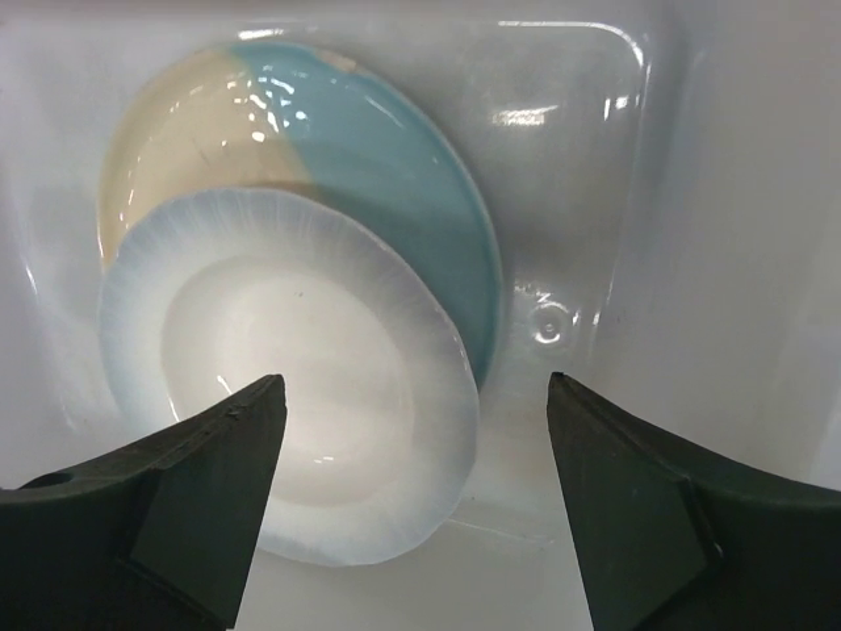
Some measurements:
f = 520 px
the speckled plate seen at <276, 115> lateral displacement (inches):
2.3 left
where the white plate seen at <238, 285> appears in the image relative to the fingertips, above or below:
above
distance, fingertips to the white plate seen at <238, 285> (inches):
4.8
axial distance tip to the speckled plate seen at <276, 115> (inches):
4.8
